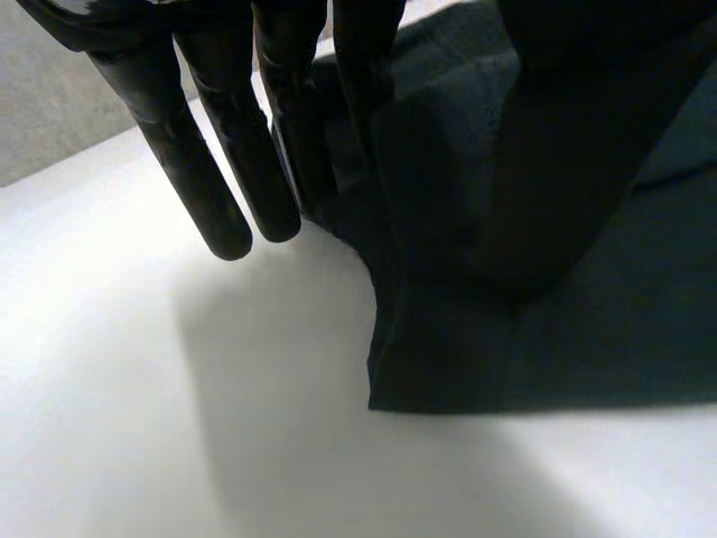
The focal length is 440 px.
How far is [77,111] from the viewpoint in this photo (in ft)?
1.58

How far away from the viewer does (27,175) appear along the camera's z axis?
48.3cm

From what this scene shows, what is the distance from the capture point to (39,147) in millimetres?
479

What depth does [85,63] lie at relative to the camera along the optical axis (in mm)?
465

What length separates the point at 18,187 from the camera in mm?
462

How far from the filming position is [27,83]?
0.45 metres
